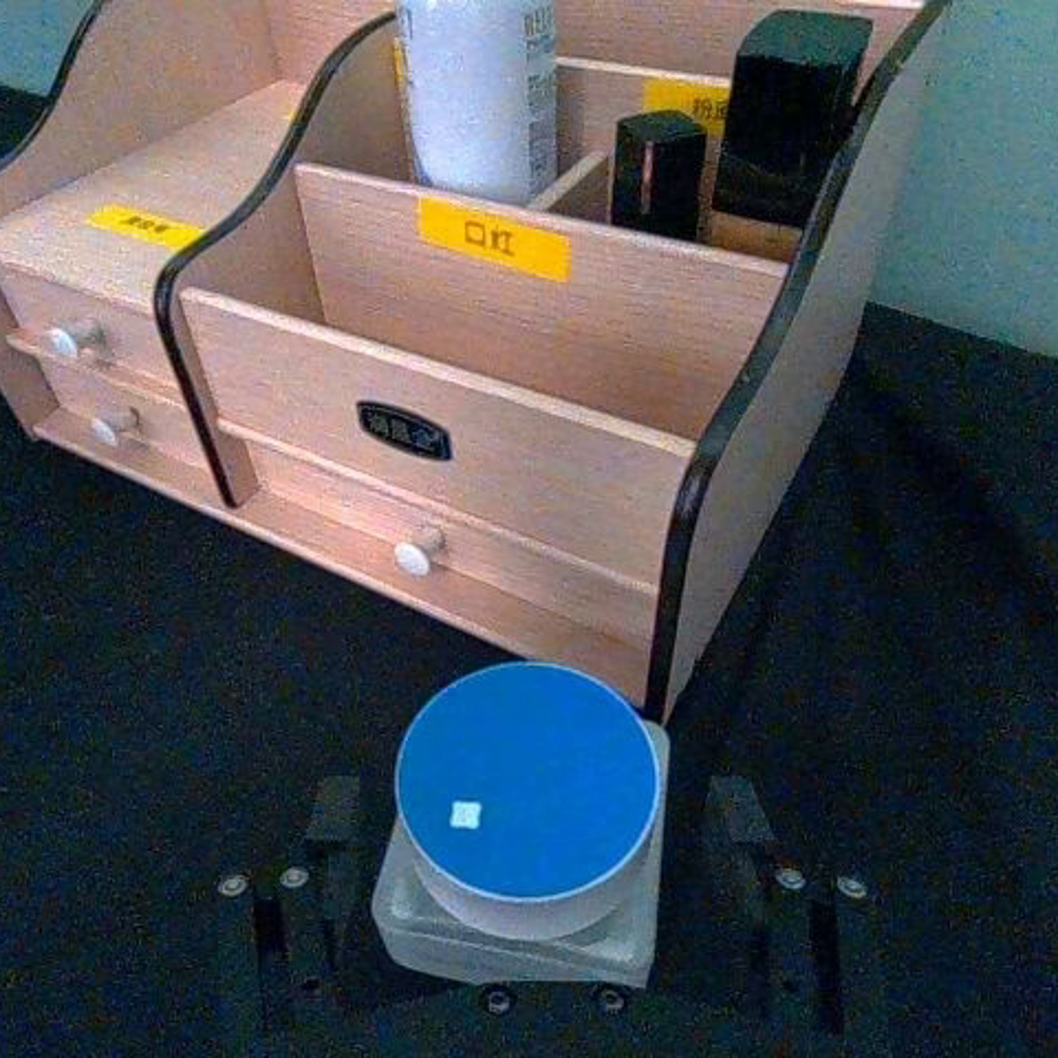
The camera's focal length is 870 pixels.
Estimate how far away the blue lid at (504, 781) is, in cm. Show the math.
Physical span ~ 4.9 cm
Edges: (397, 781), (657, 781)
Span in pixels = 657 - 397 = 260 px
Depth = focal length * physical span / span in pixels = 870 * 4.9 / 260 = 16.4 cm
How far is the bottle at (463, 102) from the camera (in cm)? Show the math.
Physical span ~ 4.3 cm
Edges: (408, 102), (556, 102)
Span in pixels = 556 - 408 = 148 px
Depth = focal length * physical span / span in pixels = 870 * 4.3 / 148 = 25.3 cm
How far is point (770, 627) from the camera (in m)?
0.266
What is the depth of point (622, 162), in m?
0.243
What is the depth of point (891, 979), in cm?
19.7
